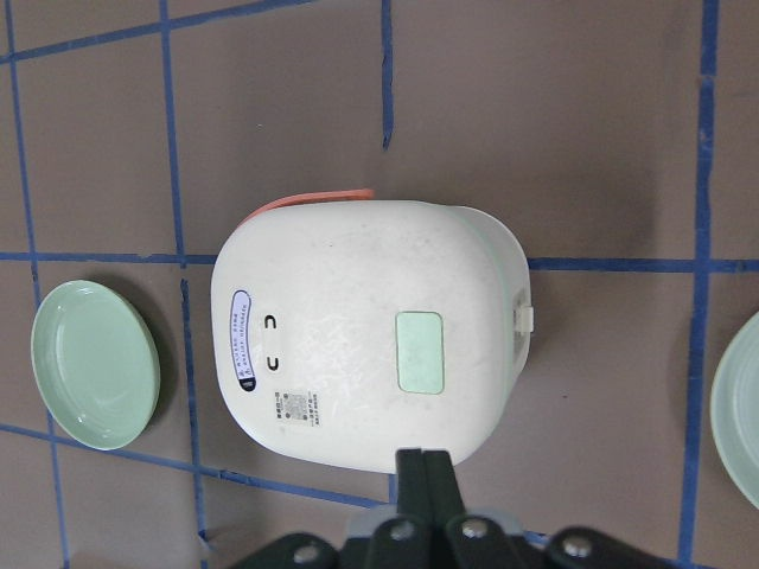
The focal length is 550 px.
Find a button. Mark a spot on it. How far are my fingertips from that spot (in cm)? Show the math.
Where the fingertips would meet: at (423, 487), depth ≈ 16.0 cm
Button: at (418, 328), depth ≈ 29.2 cm
Forward = object depth − fingertip depth = 29.2 − 16.0 = 13.2 cm
Right of the fingertips ≈ 0.6 cm
Down from the fingertips ≈ -3.4 cm
Distance = √(forward² + right² + down²) = √(13.2² + 0.6² + (-3.4)²) = 13.6 cm
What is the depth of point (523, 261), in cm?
41.1
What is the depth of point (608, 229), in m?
0.419
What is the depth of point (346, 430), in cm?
31.7
